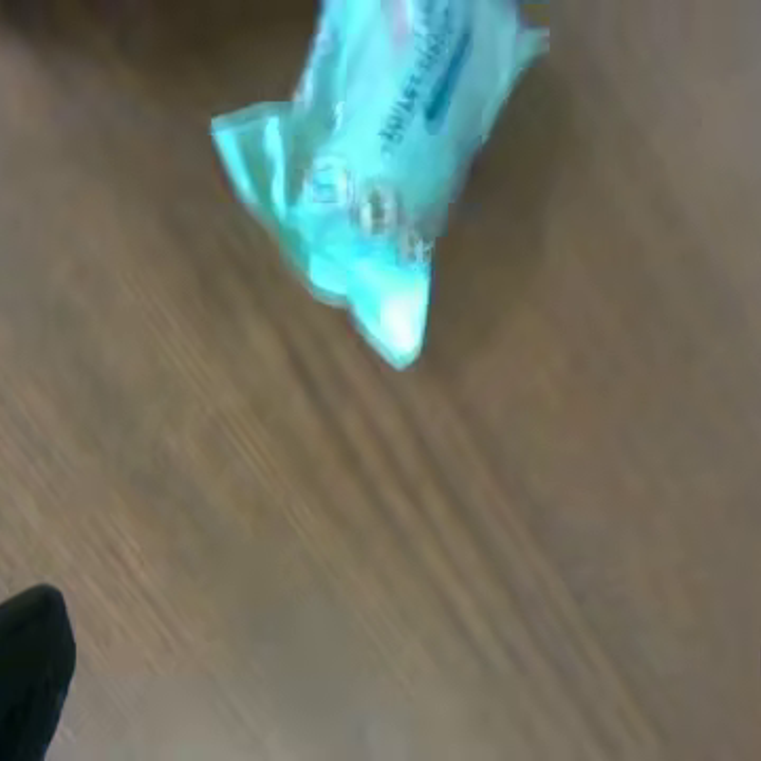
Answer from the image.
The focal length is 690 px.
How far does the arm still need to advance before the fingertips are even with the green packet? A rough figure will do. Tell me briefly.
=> Approximately 11cm.
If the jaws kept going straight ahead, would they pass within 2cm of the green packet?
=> no
